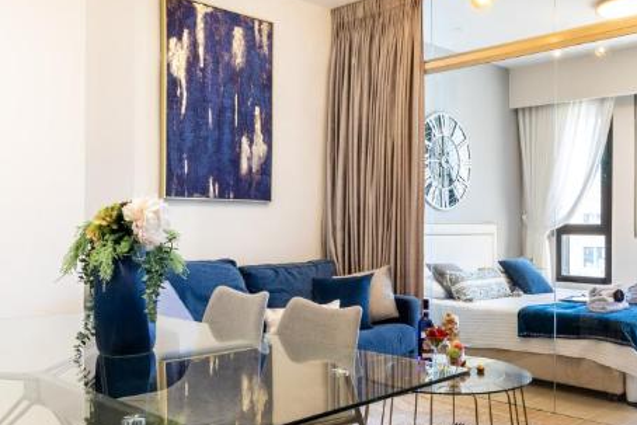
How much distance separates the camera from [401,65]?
4.74 metres

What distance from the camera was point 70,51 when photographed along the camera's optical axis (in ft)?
11.2

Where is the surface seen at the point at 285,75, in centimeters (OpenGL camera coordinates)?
(-22, 101, -495)

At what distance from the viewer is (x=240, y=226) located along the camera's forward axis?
466 centimetres

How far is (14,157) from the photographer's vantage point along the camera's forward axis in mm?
3196

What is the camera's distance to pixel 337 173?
16.6ft

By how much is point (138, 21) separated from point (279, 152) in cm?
130

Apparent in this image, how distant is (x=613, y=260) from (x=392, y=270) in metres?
1.52

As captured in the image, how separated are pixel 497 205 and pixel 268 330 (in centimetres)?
197

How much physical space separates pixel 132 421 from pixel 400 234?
11.5ft

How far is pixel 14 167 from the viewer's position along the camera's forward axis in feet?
10.5

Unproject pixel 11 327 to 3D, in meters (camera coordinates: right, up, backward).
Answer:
(-1.15, -0.44, -2.57)

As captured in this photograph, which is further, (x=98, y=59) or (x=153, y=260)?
(x=98, y=59)

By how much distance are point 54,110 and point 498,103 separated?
9.13ft

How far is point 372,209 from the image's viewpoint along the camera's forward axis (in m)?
4.86

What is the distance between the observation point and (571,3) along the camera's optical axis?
3.94 metres

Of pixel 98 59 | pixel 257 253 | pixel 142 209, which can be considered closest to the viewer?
pixel 142 209

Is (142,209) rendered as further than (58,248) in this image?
No

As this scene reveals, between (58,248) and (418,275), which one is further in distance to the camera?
(418,275)

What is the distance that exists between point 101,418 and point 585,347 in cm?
332

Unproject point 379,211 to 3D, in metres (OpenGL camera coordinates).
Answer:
(0.47, 0.00, -4.83)

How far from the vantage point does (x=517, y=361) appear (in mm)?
4344

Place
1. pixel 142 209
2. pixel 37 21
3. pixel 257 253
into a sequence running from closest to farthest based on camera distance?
pixel 142 209, pixel 37 21, pixel 257 253
